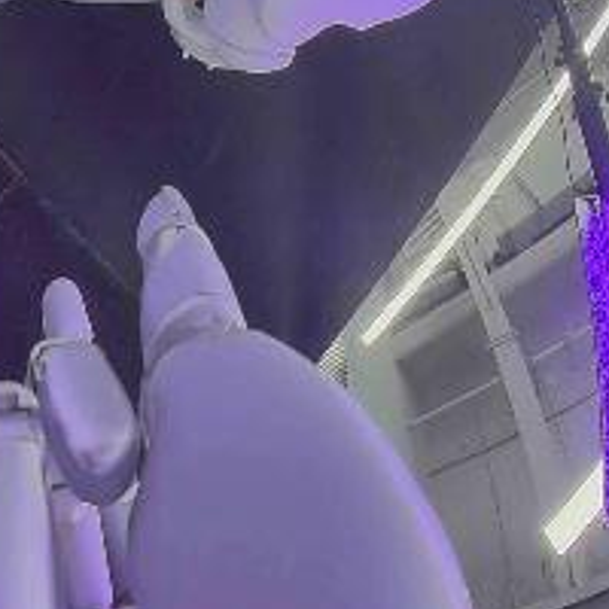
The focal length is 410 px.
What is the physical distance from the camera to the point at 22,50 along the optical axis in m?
0.67

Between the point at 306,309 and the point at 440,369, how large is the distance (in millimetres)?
1993

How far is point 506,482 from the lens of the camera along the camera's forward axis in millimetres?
2491

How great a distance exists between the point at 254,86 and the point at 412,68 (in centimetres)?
49.9

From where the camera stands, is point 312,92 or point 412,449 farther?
point 412,449

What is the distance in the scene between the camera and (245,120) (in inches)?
39.78

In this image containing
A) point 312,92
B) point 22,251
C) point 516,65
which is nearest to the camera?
point 22,251

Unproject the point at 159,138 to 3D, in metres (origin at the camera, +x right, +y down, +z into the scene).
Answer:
(-0.332, -0.328, 0.921)

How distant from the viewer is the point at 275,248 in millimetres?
1214

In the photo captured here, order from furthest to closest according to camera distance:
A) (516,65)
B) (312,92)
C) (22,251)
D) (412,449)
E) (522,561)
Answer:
(412,449)
(522,561)
(516,65)
(312,92)
(22,251)

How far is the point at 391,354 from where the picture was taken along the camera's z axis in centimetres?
314.3

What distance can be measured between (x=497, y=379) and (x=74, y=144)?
277.6 cm

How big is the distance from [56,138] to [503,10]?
1.40 metres

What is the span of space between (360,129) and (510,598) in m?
2.26

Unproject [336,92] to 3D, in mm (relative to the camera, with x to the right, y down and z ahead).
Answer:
(103, -457, 1091)

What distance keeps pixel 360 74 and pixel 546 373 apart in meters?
2.27

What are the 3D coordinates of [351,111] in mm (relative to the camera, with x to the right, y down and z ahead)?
(146, -431, 1136)

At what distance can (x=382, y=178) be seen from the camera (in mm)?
1276

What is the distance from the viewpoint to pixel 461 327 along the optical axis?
119.80 inches

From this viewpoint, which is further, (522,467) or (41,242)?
(522,467)

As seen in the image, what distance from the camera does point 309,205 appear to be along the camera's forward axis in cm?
120.3

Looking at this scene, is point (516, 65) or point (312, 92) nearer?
point (312, 92)

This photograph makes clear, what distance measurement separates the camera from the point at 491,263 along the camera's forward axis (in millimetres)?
3261
